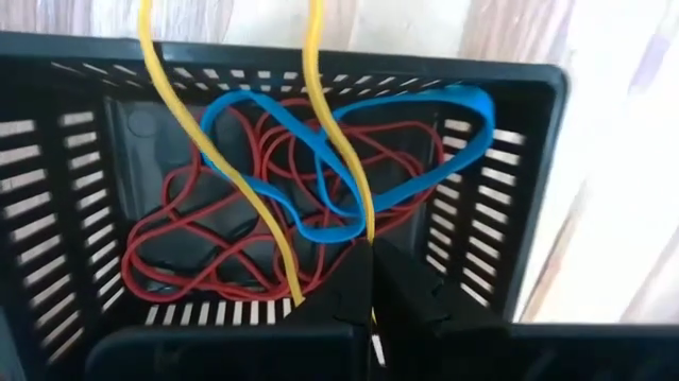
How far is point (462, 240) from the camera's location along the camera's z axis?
0.138 metres

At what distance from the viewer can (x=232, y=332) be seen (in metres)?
0.035

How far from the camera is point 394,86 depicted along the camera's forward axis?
102mm

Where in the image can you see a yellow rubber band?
[338, 136]

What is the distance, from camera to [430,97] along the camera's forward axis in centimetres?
10.7

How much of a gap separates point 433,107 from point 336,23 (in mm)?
50

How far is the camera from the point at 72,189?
0.360ft

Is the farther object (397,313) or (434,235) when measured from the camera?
(434,235)

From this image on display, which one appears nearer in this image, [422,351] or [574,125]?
[422,351]

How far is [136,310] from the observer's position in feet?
0.463

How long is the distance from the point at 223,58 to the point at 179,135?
6.3 cm

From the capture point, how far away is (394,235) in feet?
0.524

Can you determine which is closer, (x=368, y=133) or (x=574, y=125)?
(x=368, y=133)

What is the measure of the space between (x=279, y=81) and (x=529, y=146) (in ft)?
0.259

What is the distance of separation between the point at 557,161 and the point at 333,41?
0.124 metres

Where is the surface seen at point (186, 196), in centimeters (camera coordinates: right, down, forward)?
(-6.1, 0.3, 13.8)

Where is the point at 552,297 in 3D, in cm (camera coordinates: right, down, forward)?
(12.5, 6.3, 19.8)

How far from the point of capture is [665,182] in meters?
0.186
